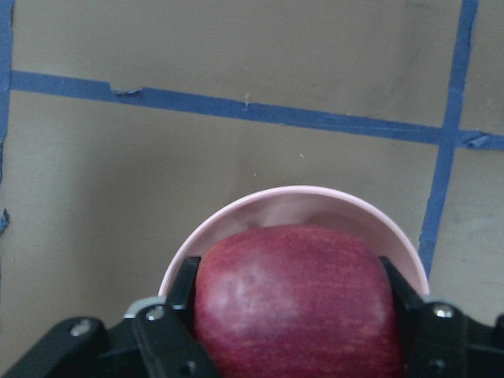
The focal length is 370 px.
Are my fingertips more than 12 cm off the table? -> No
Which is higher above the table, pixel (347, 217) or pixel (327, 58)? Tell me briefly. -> The one that's higher is pixel (347, 217).
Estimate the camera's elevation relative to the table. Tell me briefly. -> The camera is 20.4 cm above the table.
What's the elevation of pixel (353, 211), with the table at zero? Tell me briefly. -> Relative to the table, the height of pixel (353, 211) is 2.3 cm.
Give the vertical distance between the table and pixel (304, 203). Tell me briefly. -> Pixel (304, 203) is 1.9 cm above the table.
